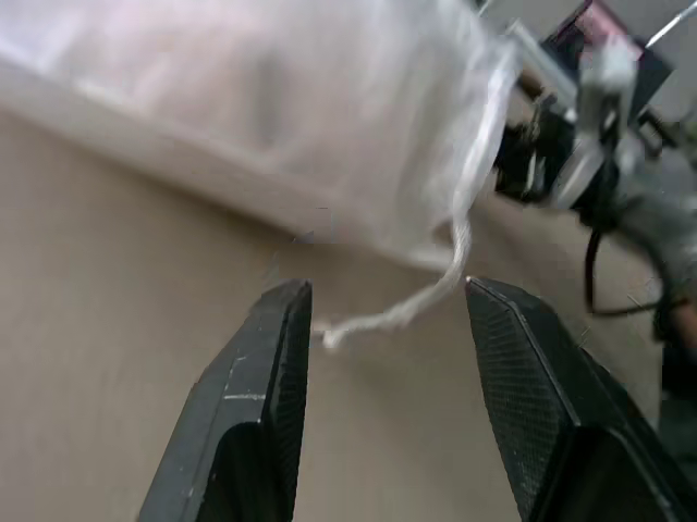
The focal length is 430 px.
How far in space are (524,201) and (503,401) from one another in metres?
0.205

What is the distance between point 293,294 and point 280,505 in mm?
38

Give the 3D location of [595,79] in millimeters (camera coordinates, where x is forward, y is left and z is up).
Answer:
(232, -135, 101)

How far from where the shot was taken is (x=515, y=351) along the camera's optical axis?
73 mm

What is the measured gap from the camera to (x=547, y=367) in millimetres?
64

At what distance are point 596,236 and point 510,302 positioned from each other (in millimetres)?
244

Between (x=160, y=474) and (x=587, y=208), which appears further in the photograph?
(x=587, y=208)

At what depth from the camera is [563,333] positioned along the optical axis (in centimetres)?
7.1

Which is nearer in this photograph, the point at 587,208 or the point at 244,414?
the point at 244,414

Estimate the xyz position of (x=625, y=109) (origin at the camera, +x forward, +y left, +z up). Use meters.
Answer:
(0.239, -0.157, 0.087)

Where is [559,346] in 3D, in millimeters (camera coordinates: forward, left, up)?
(68, -34, -13)

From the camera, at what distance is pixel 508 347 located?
0.251 feet

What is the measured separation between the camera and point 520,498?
68mm

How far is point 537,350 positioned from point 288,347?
40mm

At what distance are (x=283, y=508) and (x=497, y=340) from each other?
4.8 centimetres

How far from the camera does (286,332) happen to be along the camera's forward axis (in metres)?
0.073

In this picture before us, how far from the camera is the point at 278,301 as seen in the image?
8.4cm

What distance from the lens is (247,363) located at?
0.221 feet

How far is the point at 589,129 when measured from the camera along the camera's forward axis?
24.2cm

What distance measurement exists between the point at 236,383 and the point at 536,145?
0.235 meters

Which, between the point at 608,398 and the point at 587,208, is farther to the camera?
the point at 587,208
